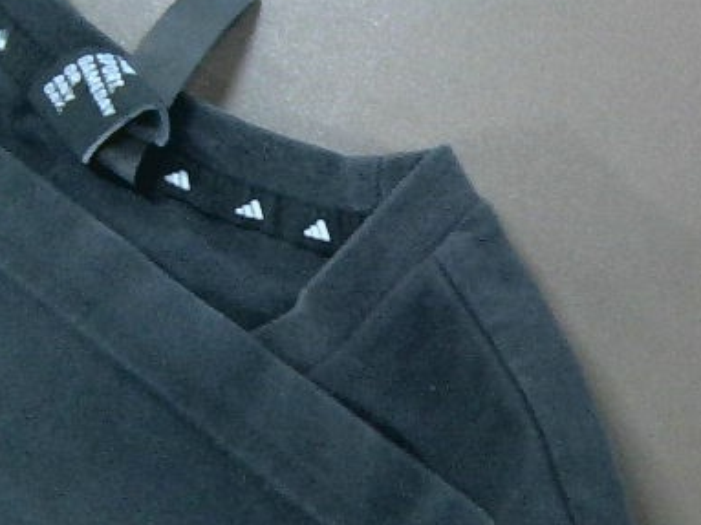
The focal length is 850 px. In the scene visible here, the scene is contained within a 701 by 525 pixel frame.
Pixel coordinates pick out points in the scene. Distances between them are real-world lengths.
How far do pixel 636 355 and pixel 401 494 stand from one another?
59 millimetres

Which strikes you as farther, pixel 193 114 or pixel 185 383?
pixel 193 114

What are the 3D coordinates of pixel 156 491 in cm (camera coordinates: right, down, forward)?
(-4.1, 4.8, 18.3)

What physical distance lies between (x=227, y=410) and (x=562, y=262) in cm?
8.0

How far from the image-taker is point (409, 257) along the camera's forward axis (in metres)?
0.19

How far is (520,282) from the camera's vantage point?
0.598 feet

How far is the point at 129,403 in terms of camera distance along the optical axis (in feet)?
0.62

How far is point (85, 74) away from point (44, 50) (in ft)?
0.05

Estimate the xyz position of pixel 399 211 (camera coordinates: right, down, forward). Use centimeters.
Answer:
(1.1, -1.1, 18.9)

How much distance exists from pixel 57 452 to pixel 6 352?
2.7cm

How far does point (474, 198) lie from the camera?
0.19m

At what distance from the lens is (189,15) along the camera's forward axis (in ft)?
0.71

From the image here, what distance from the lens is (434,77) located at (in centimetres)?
20.1

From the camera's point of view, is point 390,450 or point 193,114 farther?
point 193,114

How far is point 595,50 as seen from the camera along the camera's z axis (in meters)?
0.19

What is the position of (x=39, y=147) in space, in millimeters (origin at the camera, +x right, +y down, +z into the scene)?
(-77, -29, 218)

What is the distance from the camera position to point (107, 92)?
0.21m

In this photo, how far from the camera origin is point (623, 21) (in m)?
0.19

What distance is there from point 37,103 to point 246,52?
2.07 inches

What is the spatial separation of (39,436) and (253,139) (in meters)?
0.08

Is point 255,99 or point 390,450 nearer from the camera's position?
point 390,450
